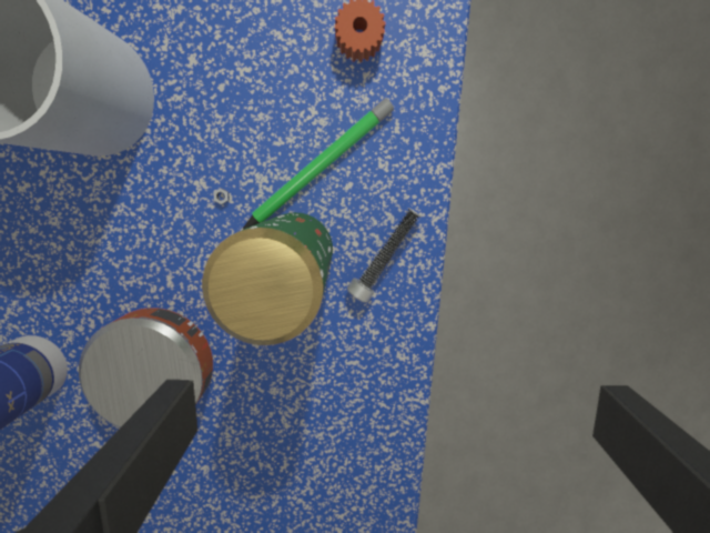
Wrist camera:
1. How far does the can located at 269,279 lie from the point of view of this shot? Tell me briefly.
It's roughly 0.184 m from the lens.
2. Checking: how far is the pen located at 321,162 from my camera right now? Tell me briefly.
Approximately 0.296 m.
3. depth of point 559,78
Tell me briefly.
About 1.156 m.
